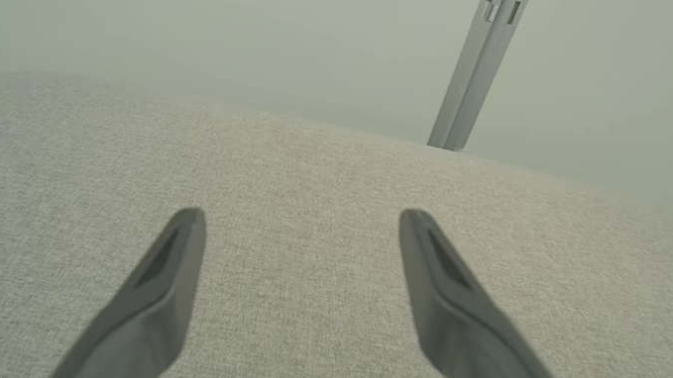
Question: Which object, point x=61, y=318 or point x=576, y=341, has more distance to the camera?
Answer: Point x=576, y=341.

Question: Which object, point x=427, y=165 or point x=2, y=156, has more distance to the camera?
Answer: Point x=427, y=165.

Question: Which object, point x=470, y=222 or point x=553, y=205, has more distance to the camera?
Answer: Point x=553, y=205.

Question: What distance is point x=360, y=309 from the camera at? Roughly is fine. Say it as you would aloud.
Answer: Twenty-six centimetres.

